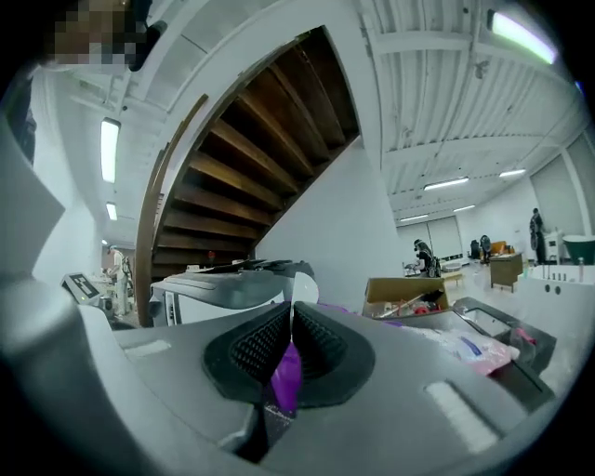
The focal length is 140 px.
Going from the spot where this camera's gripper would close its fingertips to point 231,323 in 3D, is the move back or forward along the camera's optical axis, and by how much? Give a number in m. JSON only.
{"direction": "back", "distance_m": 0.044}

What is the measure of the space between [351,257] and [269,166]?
1.232m

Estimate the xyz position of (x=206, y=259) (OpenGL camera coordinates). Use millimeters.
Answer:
(-1103, -317, -1548)

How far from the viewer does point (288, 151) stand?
1.165 metres

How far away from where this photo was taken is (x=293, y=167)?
1418 mm

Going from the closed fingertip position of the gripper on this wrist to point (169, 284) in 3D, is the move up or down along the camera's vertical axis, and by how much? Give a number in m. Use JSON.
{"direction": "down", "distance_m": 0.167}

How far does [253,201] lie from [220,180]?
51.8 centimetres

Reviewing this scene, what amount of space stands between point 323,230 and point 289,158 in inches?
33.25

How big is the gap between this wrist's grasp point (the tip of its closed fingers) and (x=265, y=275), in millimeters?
542

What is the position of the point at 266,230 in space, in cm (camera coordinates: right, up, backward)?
(-40.0, 5.5, -184.7)

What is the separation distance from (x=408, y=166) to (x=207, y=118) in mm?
3065

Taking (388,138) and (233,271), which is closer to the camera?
(233,271)

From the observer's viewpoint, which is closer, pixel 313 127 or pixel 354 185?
pixel 313 127

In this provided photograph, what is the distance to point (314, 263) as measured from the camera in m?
1.587

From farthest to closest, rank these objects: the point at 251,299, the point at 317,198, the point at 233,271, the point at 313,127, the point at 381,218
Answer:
1. the point at 317,198
2. the point at 381,218
3. the point at 313,127
4. the point at 233,271
5. the point at 251,299

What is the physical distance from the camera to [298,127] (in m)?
1.065

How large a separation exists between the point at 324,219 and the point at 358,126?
1.157 meters

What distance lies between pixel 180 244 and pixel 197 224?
0.283m

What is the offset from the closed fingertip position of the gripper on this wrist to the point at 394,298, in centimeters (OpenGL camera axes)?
(68.9, -39.6, -70.0)

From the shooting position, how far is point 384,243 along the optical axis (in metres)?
1.338

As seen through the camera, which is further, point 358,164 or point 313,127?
point 358,164

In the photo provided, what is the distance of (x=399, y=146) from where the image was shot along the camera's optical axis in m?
1.631

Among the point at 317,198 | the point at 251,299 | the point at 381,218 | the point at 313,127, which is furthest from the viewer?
the point at 317,198

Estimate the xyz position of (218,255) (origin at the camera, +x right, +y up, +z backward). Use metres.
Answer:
(-0.978, -0.263, -1.614)

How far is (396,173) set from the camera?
7.567ft

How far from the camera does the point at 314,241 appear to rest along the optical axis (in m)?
1.599

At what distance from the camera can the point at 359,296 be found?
4.581 feet
